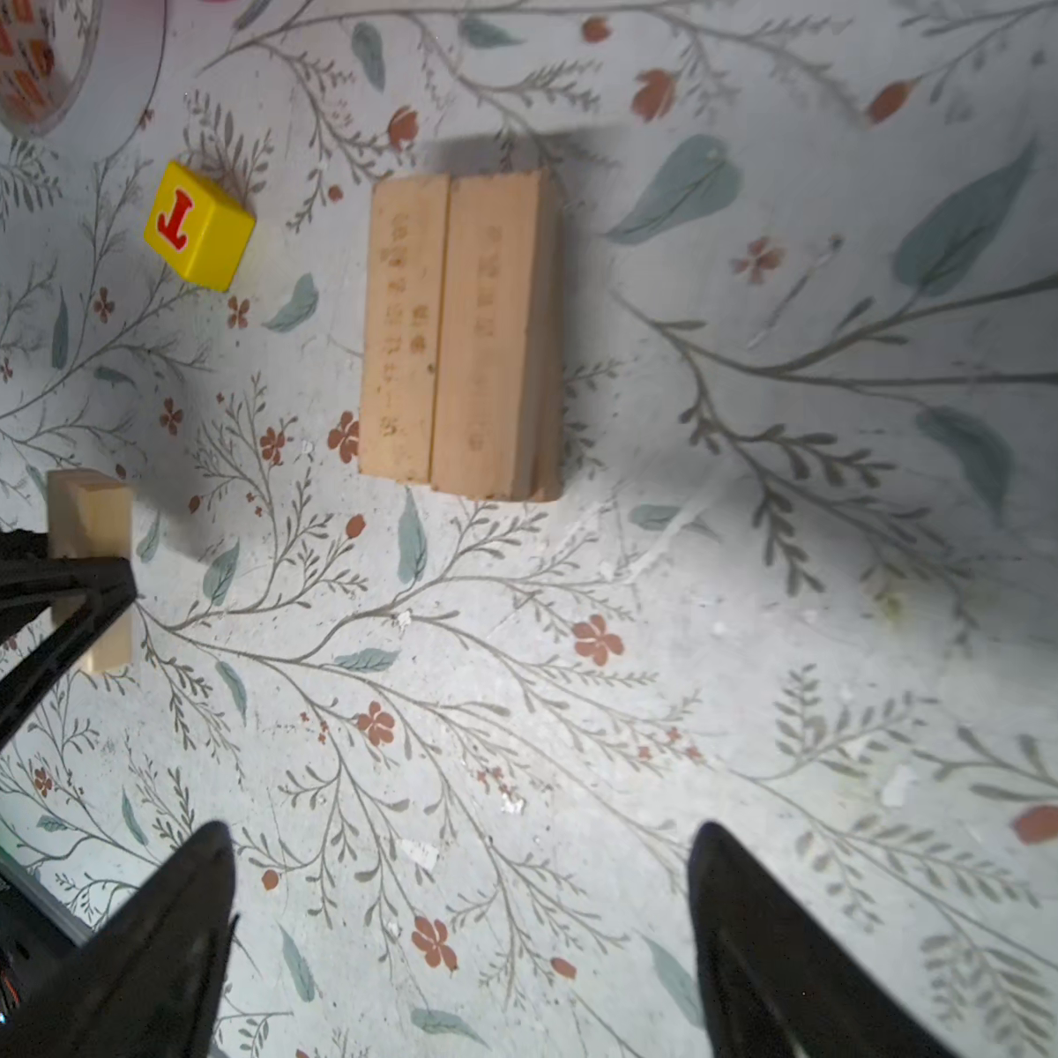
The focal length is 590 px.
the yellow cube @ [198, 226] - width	3.5 cm.
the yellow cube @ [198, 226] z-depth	20.6 cm.
